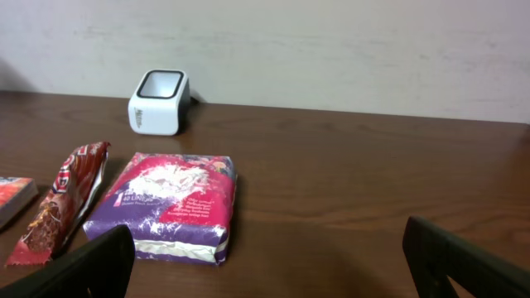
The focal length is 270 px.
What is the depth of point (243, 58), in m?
0.54
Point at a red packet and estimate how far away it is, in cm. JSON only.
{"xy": [65, 204], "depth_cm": 27.8}
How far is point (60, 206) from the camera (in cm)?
27.4
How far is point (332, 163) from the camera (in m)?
0.42
